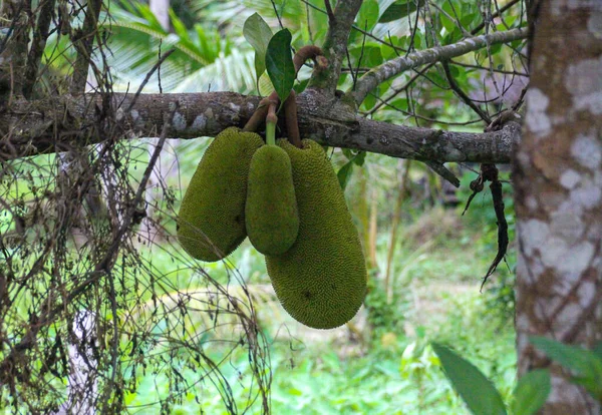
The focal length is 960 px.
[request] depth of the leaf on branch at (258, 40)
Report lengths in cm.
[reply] Roughly 197.0 centimetres
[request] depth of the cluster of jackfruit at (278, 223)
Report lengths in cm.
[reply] Roughly 177.3 centimetres
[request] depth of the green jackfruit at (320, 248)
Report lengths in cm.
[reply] Roughly 186.2 centimetres
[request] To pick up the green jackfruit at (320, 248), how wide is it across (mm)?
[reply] Roughly 184 millimetres
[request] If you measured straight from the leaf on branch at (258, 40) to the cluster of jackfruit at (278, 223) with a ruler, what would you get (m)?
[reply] Roughly 0.422 metres
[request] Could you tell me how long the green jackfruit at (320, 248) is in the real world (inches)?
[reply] Roughly 14.3 inches
